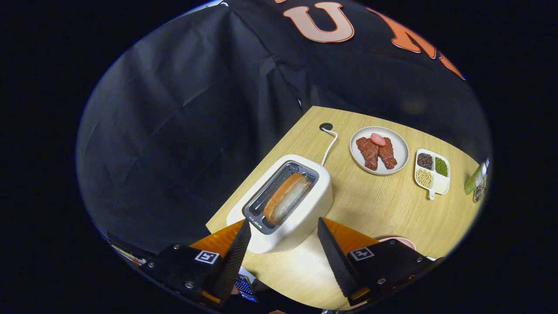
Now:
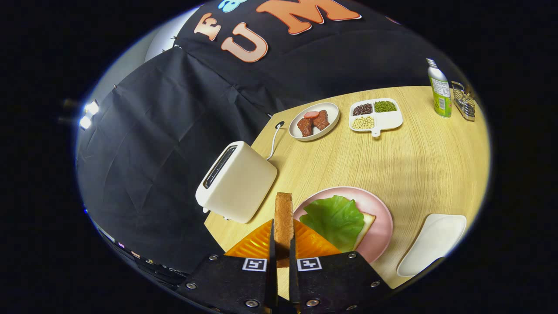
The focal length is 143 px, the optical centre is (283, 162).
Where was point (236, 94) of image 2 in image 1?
[272, 67]
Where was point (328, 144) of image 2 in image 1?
[390, 187]
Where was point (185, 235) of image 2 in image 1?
[169, 219]
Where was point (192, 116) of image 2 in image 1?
[209, 78]
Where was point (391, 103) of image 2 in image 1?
[445, 166]
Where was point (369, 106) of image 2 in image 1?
[431, 160]
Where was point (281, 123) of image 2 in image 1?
[327, 125]
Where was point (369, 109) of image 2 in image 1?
[430, 163]
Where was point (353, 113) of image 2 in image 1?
[417, 161]
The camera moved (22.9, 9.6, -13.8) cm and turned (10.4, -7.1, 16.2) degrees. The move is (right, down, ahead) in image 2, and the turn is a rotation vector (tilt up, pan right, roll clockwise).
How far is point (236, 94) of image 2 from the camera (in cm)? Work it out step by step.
Same point in image 1: (272, 67)
Lens distortion: too large to triangulate
Estimated depth: about 100.1 cm
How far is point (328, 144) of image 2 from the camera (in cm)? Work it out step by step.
Same point in image 1: (390, 187)
Lens distortion: too large to triangulate
Estimated depth: about 40.7 cm
